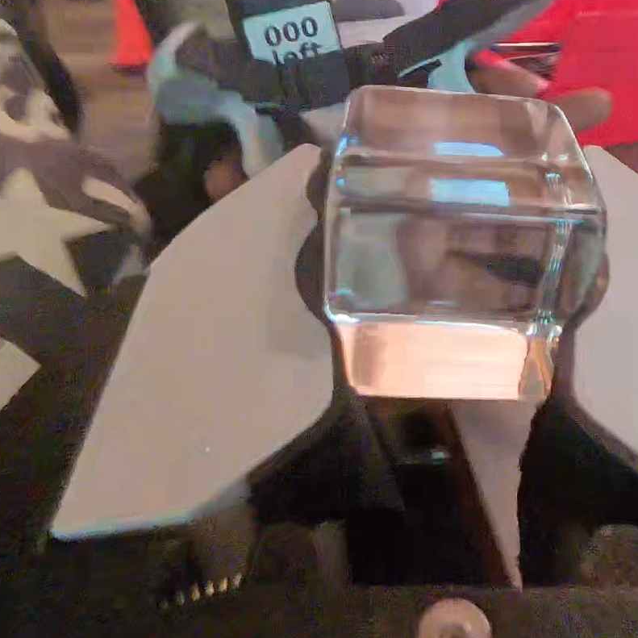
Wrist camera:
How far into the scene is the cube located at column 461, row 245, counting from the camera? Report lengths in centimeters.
About 8.5 cm from the camera.

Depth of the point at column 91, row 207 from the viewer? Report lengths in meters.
The point at column 91, row 207 sits about 0.250 m away.

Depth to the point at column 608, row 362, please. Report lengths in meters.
Roughly 0.076 m.

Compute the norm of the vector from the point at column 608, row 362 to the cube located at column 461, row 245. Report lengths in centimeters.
2.4 cm

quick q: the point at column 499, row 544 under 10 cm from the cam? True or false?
False.

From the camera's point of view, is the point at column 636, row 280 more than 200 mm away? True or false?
False.

